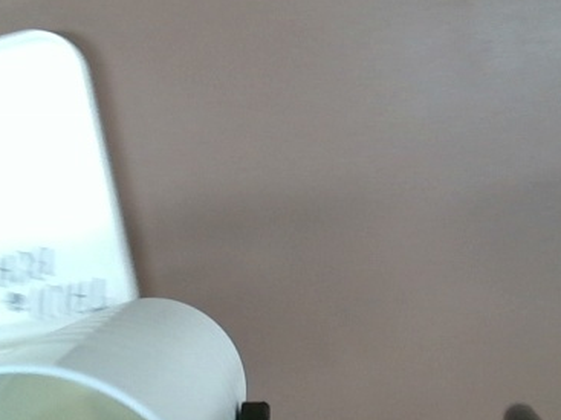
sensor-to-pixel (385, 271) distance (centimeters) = 40.4
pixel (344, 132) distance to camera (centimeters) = 39.5
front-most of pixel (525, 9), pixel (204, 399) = pixel (204, 399)
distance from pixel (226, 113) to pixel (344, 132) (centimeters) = 8.0
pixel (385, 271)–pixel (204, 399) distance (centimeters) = 27.2
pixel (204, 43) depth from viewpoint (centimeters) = 39.9
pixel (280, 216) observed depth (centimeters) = 40.7
